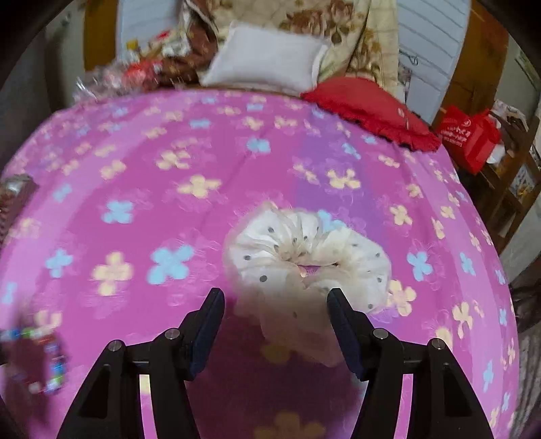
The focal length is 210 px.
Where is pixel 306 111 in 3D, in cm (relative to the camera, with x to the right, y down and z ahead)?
(7.7, -28.5, 39.4)

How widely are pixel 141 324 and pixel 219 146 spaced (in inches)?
9.22

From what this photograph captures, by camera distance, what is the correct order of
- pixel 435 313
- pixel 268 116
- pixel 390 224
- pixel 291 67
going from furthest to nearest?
pixel 291 67
pixel 268 116
pixel 390 224
pixel 435 313

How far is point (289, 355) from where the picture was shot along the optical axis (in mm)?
125

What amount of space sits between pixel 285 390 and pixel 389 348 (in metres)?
0.08

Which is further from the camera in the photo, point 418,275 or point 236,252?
point 418,275

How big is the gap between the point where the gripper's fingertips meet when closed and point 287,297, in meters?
0.01

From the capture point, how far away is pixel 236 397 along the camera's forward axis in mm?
103

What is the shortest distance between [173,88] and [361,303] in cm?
86.0

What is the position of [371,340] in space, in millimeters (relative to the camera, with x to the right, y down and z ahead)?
(39, 39, 68)

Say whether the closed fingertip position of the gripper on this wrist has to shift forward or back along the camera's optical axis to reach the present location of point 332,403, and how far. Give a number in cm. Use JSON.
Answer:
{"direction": "back", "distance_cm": 2.4}

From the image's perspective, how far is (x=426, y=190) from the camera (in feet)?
0.92

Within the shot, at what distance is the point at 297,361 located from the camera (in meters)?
0.12

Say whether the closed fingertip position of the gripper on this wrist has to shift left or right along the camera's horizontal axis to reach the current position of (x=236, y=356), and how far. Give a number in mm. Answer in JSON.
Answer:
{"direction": "left", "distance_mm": 25}

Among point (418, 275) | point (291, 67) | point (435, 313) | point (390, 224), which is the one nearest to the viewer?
point (435, 313)

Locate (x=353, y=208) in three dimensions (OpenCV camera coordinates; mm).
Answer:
(91, -35, 219)

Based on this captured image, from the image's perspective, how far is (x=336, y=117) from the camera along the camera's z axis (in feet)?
1.30

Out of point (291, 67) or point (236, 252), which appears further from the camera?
point (291, 67)

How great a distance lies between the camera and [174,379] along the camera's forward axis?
5.0 cm

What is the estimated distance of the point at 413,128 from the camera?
0.36 m

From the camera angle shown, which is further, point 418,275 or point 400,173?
point 400,173

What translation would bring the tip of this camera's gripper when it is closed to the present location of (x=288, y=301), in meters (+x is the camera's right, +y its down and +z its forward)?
(0.008, -0.001, -0.012)

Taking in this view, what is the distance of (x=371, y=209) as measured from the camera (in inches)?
8.78

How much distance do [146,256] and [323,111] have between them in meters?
0.47

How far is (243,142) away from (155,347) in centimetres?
27.4

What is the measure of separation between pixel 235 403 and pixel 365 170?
31.7 centimetres

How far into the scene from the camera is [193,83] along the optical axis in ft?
1.91
